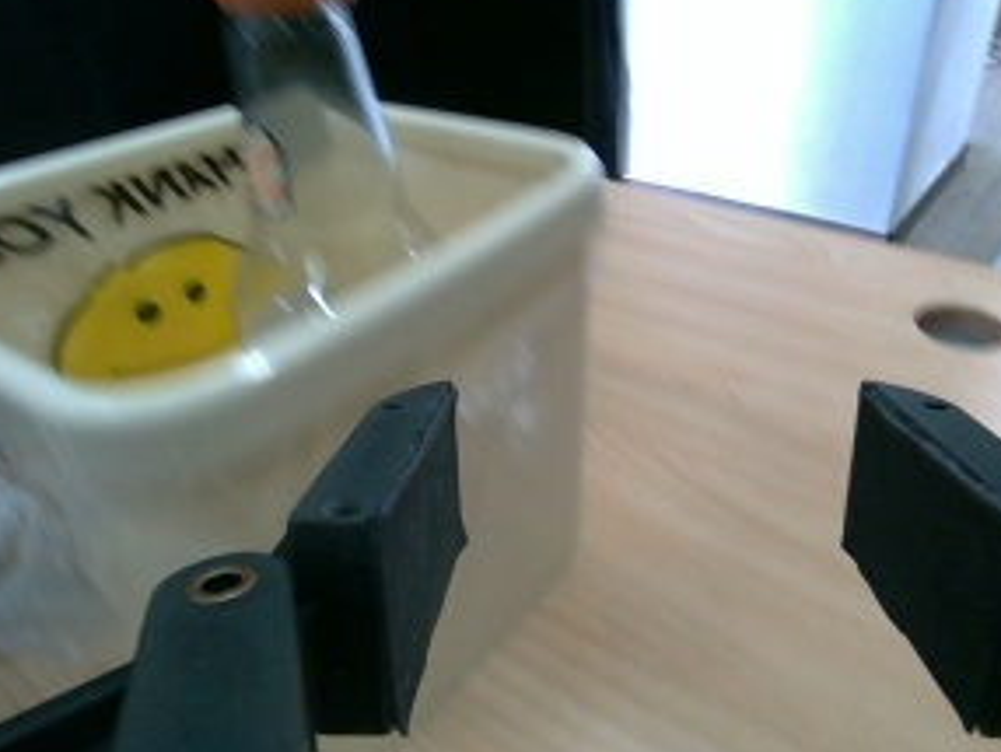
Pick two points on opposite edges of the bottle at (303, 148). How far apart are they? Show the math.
Real span ≈ 3.3 cm
Edges: (241, 154), (391, 140)
Apparent span = √((391 − 241)² + (154 − 140)²) = 151 px
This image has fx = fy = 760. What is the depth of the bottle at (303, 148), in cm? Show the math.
Depth = focal length × real span ÷ apparent span = 760 × 3.3 ÷ 151 = 16.6 cm
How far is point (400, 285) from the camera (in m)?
0.162
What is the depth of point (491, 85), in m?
1.614
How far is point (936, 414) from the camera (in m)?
0.088
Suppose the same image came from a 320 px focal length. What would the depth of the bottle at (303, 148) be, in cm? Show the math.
Depth = focal length × real span ÷ apparent span = 320 × 3.3 ÷ 151 = 7.0 cm
